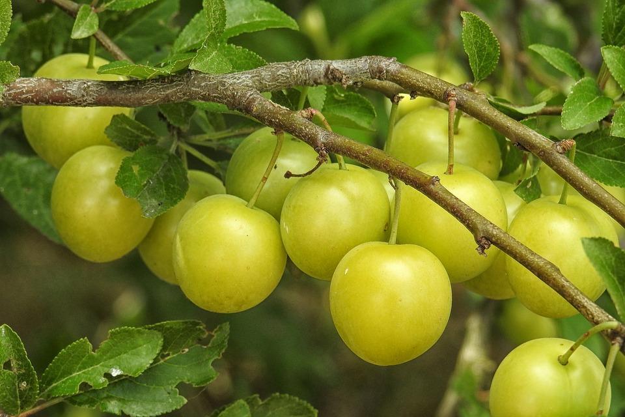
- The ripe yellow-green plum seen at (390, 301) — how wide is it in reality?
- 2.8 cm
- How much length does the thin stem attaching fruit seen at (269, 167) have?
- 2.0 cm
- Compute the norm of the vector from the green leaf seen at (99, 362) to the ripe yellow-green plum seen at (390, 301).
- 7.7 cm
- Range to the thin stem attaching fruit seen at (269, 167)?
- 27.2 cm
